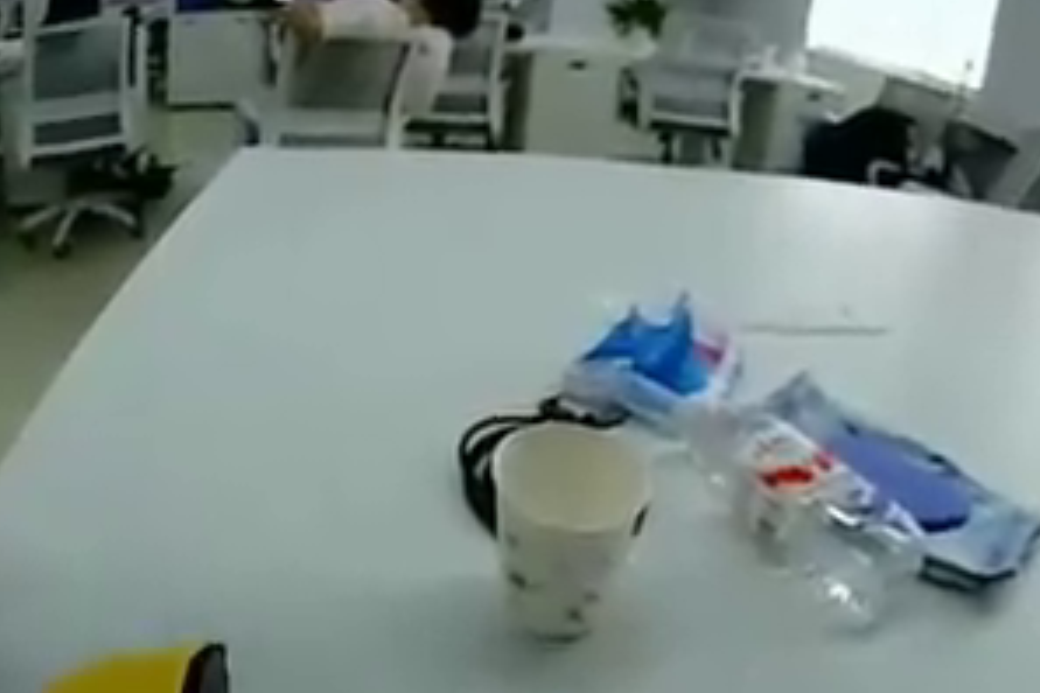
Edge to edge, the white paper cup spans 6 centimeters.
The span of the white paper cup along its longest direction is 10 centimeters.
The distance between the lens and the white paper cup is 33 centimeters.
